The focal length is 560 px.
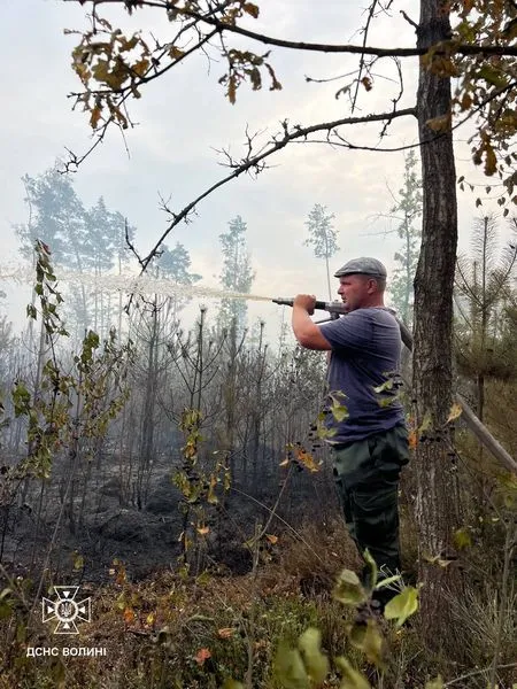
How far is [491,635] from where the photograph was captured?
2262mm

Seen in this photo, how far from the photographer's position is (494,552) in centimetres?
363

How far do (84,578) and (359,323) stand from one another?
4199mm

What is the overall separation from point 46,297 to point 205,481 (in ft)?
4.52

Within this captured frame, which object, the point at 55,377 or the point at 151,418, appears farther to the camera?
the point at 151,418

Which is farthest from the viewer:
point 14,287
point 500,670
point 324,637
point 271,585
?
point 14,287

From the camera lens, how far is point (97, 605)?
4688mm

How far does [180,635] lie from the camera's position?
8.64 feet

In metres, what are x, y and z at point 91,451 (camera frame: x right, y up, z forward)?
(-1.71, -1.10, 5.68)

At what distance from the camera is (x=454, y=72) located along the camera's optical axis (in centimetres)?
159

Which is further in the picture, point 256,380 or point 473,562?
point 256,380

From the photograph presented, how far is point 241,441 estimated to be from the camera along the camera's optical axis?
10961mm

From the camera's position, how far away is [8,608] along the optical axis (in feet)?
4.60

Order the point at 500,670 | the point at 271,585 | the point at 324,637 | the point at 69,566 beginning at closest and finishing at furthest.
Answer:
the point at 500,670 < the point at 324,637 < the point at 271,585 < the point at 69,566

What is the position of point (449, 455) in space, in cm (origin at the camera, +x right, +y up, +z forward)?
(88, -51, 256)

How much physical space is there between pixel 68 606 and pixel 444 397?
9.03 ft

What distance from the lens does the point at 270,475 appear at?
11.0m

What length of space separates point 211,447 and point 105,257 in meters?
43.6

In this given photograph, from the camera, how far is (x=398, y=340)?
3188mm

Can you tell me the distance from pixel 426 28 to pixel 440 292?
1.37 meters

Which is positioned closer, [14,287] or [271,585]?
[271,585]

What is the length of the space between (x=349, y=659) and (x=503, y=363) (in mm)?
3033

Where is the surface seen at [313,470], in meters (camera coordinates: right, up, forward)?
(0.23, -0.53, 2.34)
